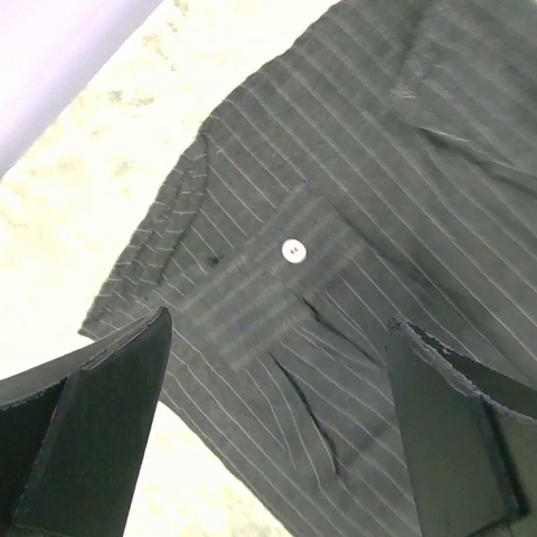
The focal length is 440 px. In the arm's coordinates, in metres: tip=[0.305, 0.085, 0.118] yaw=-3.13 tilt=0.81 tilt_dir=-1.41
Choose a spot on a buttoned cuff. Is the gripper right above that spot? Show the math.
Buttoned cuff: at (295, 248)
Going straight down, the gripper lands at: (314, 288)
Error right in the picture ≈ -0.011 m
Error up in the picture ≈ 0.022 m
Picture right, in the arm's axes = (cos(yaw), sin(yaw)) = (cos(-3.13), sin(-3.13)) = (-1.000, -0.012)
Picture up, in the arm's axes = (-sin(yaw), cos(yaw)) = (0.012, -1.000)
Move = error right · picture right + error up · picture up = -0.011 · (-1.000, -0.012) + 0.022 · (0.012, -1.000) = (0.011, -0.022) m
Target = tip + move = (0.305, 0.085) + (0.011, -0.022) = (0.316, 0.063) m
Distance to move = √(0.011² + (-0.022)²) = 0.025 m
Lined up (within 0.02 m)? 0.025 ≥ 0.02, so no
